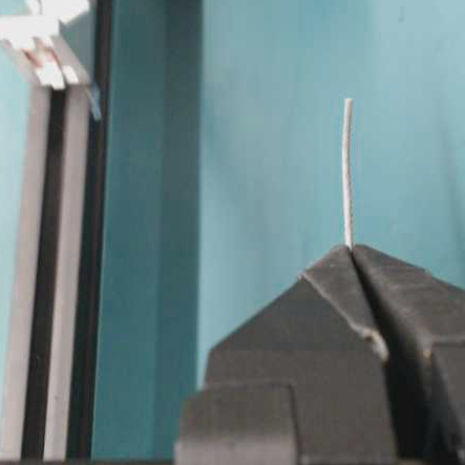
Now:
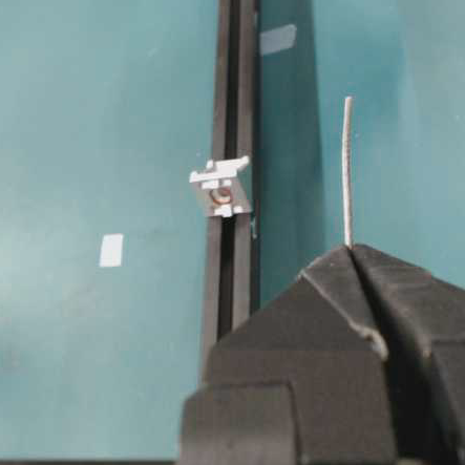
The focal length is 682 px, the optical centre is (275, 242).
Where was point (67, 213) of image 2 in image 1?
out of view
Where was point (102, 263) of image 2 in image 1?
out of view
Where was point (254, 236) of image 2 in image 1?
[97, 115]
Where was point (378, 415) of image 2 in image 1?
on the gripper
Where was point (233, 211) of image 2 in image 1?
[65, 79]
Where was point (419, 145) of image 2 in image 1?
out of view
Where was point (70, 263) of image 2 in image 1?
out of view
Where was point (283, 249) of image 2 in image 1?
[144, 126]
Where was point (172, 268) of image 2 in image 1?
[0, 144]
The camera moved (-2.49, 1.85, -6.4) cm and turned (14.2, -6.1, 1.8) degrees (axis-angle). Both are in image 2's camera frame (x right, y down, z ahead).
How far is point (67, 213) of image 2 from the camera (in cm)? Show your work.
Match in image 1: out of view, so can't triangulate
Depth by eye ≈ 35.6 cm
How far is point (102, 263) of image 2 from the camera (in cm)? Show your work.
Match in image 1: out of view, so can't triangulate
Depth by eye ≈ 33.6 cm
